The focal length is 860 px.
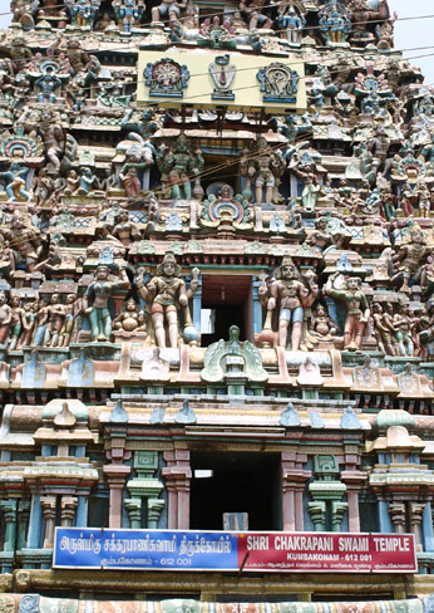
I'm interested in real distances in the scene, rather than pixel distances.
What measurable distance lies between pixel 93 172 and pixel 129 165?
1500mm

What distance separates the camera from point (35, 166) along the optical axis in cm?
2517

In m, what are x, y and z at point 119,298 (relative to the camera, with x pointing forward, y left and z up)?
(21.42, 2.42, 0.20)

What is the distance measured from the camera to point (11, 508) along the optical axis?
56.3ft

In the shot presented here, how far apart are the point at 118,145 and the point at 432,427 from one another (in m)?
12.8

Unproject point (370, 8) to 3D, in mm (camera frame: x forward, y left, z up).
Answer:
(34033, -6102, 11831)

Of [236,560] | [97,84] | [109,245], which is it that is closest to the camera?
[236,560]

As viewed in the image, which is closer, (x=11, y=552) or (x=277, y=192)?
(x=11, y=552)

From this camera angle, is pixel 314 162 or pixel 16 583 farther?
pixel 314 162

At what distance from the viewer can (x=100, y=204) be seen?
24.5 meters

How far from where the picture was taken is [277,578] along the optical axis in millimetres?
15677

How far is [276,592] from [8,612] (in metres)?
4.85

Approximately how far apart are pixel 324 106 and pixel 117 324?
12563 mm

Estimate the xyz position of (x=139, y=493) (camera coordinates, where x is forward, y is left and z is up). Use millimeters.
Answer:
(16966, 1514, -3654)

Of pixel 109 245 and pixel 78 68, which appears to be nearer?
pixel 109 245

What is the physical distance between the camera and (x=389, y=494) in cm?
1743

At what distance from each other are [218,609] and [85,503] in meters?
4.16

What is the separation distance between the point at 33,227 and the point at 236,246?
559 centimetres

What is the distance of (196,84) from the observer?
25.0 metres

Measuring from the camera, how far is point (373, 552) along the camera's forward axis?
15.6m

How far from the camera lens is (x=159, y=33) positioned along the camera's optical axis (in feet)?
102

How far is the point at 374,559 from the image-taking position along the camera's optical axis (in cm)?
1560

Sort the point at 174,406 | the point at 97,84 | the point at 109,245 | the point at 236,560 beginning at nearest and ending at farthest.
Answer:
1. the point at 236,560
2. the point at 174,406
3. the point at 109,245
4. the point at 97,84
